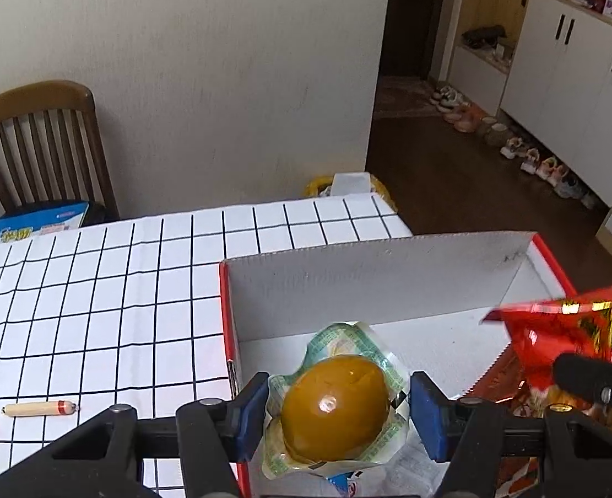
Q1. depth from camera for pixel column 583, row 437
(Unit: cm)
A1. 7.1 cm

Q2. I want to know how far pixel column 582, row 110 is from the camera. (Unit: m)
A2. 1.607 m

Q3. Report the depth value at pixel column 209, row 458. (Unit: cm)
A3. 7.3 cm

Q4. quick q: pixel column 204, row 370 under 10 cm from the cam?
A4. no

